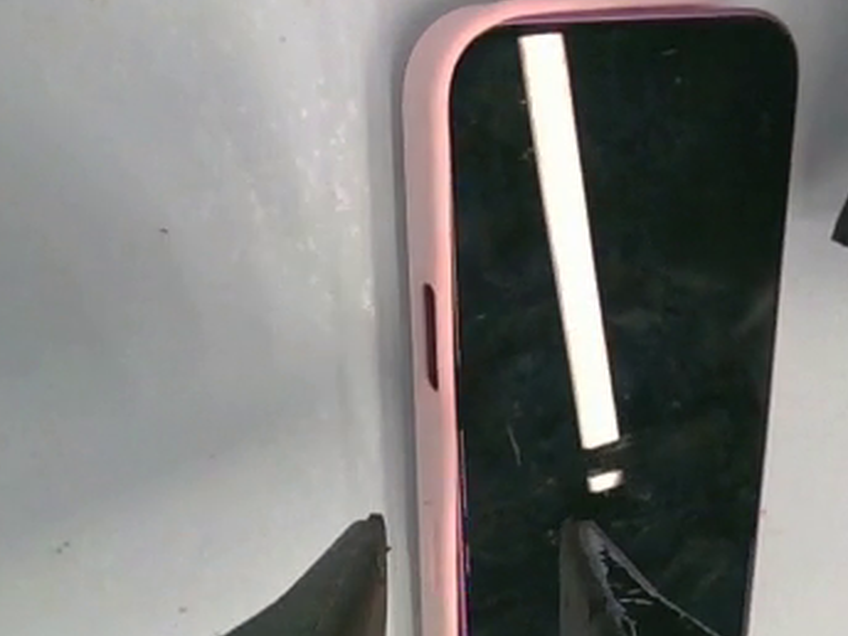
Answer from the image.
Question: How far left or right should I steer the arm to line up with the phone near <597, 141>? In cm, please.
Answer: right: 2.2cm

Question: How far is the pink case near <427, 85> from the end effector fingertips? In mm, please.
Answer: around 72mm

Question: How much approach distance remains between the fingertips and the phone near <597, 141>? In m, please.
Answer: around 0.062m

